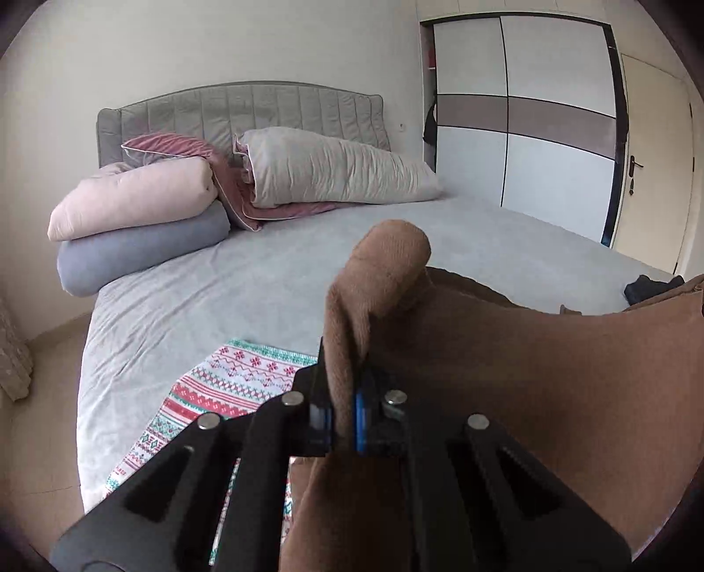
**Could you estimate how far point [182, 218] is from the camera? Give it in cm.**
69.0

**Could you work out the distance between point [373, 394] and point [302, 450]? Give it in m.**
0.028

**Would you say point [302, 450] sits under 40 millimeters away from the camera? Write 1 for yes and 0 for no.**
0

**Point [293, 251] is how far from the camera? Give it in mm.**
746

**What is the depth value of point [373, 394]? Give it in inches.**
3.2

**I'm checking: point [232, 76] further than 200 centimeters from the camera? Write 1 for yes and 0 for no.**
0

